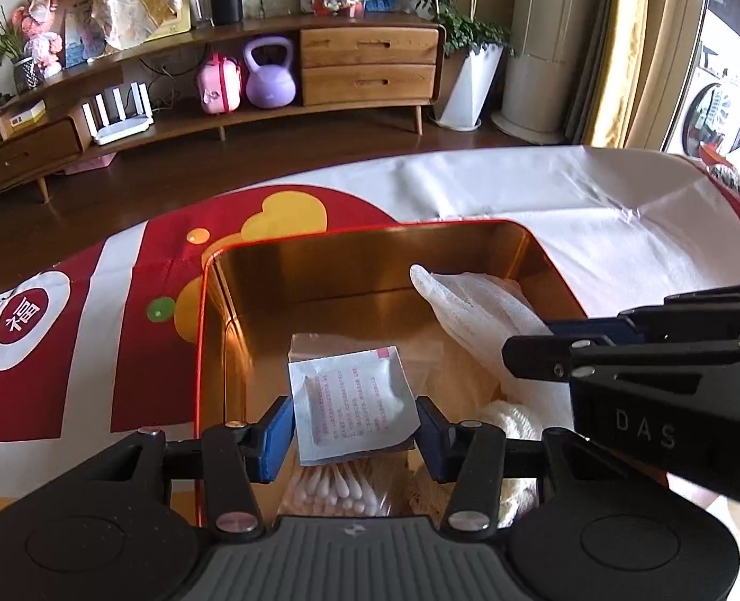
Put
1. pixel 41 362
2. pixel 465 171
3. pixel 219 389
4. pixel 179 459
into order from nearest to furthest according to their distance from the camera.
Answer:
pixel 179 459, pixel 219 389, pixel 41 362, pixel 465 171

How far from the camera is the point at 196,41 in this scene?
40.12 inches

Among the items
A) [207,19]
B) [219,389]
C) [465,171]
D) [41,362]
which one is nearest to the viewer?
[219,389]

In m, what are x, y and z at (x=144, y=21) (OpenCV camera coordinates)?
(-0.817, -1.044, 1.013)

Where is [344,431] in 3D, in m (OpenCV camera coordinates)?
(-0.009, 0.048, 0.140)

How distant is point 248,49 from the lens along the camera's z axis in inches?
44.21

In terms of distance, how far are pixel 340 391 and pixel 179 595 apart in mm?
115

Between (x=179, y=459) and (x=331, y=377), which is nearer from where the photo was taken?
(x=179, y=459)

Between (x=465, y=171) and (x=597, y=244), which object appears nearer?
(x=597, y=244)

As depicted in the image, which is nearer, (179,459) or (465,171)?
(179,459)

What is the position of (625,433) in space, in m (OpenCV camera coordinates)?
(0.067, 0.034, 0.083)

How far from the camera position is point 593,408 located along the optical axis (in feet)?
0.312

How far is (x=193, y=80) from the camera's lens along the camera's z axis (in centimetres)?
132.4

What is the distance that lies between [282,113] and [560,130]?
118.8cm

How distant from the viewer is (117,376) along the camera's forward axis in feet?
0.674

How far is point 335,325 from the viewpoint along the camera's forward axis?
0.239 m

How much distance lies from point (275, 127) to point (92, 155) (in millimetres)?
746

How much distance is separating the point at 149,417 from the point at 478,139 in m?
1.625

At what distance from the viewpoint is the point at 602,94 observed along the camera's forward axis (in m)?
1.187

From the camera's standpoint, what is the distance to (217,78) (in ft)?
3.707

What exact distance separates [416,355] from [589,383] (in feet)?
0.438

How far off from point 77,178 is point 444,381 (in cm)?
175.0

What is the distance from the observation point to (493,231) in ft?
0.735
